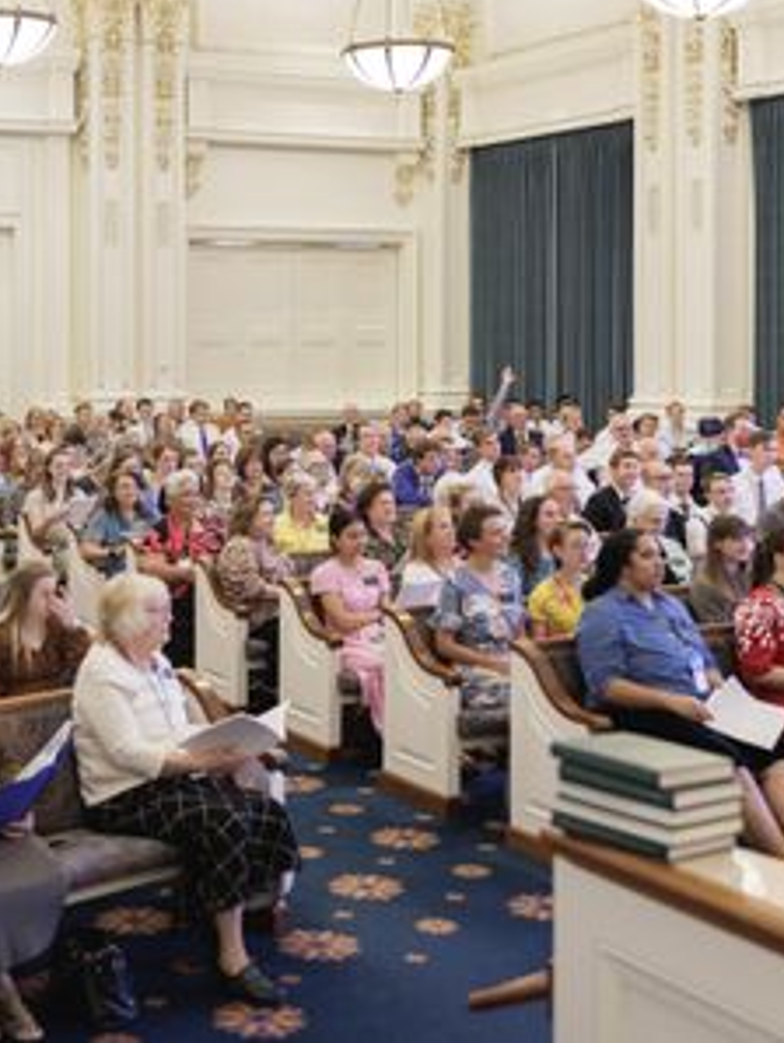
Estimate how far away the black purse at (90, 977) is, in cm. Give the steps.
Endpoints: (95, 927), (95, 1030)
Real size ≈ 26.8 cm
Apparent size = 1030 − 927 = 103 px
Focal length ≈ 1760 px
Depth = focal length × real size / apparent size = 1760 × 26.8 / 103 = 457.9 cm
